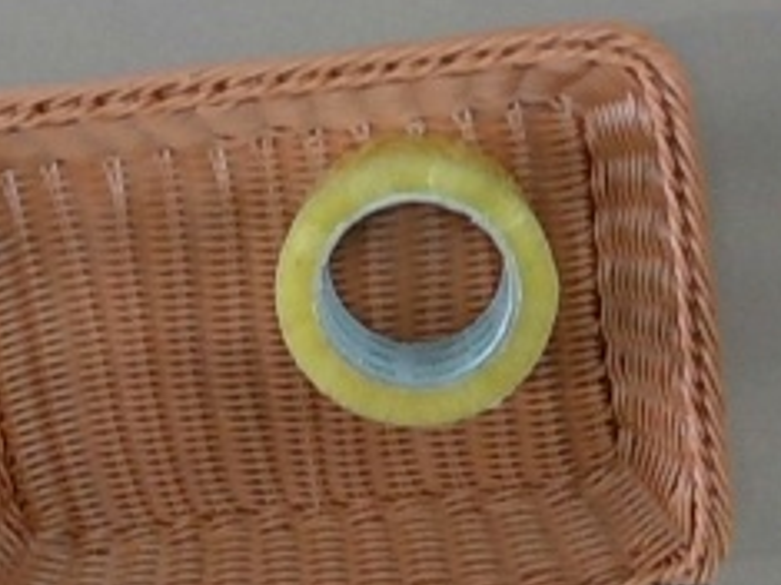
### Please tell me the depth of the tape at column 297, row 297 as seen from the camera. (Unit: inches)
20.0 in

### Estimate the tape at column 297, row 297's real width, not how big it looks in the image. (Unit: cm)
11.1 cm

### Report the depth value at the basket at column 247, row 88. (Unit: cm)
49.5 cm

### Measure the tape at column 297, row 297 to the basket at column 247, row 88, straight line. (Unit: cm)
8.5 cm

